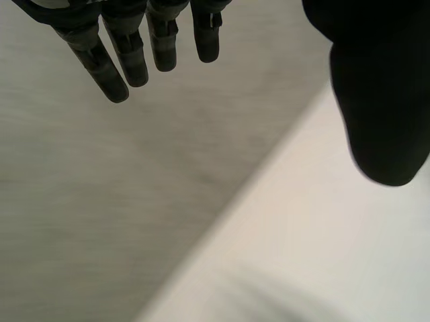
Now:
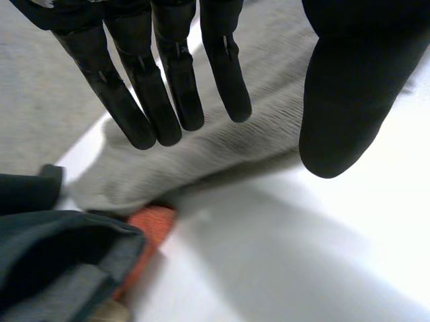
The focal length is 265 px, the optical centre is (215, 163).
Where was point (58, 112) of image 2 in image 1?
[159, 259]
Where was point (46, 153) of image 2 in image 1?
[145, 302]
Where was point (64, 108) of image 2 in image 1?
[164, 255]
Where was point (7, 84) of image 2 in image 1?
[121, 240]
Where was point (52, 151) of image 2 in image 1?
[150, 300]
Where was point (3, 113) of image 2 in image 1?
[114, 267]
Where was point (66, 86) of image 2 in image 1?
[168, 234]
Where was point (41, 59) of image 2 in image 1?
[149, 213]
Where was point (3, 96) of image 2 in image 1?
[117, 251]
